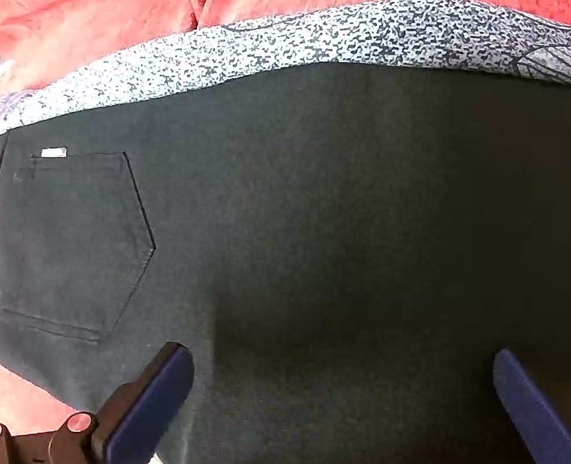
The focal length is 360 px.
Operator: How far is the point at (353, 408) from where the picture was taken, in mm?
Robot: 109 mm
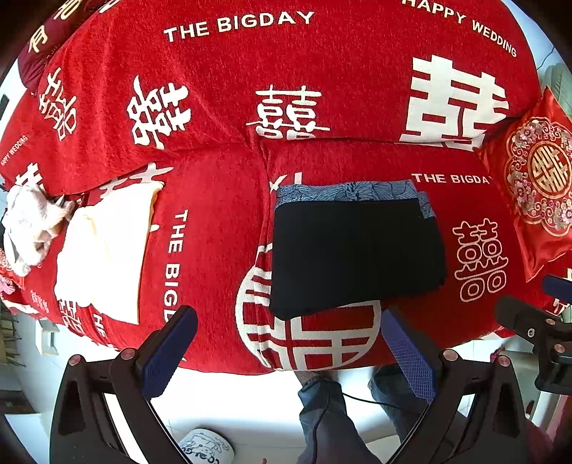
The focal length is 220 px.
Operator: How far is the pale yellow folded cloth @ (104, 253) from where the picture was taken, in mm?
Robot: 439 mm
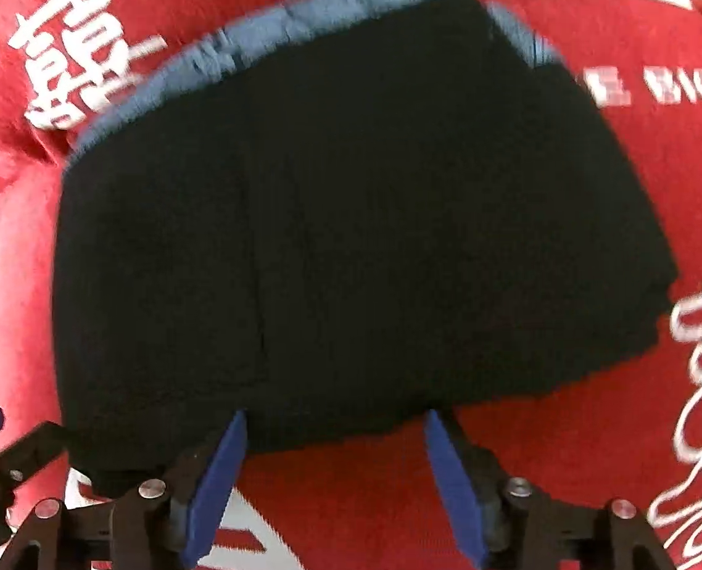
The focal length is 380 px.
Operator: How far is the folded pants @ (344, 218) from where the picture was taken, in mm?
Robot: 133 mm
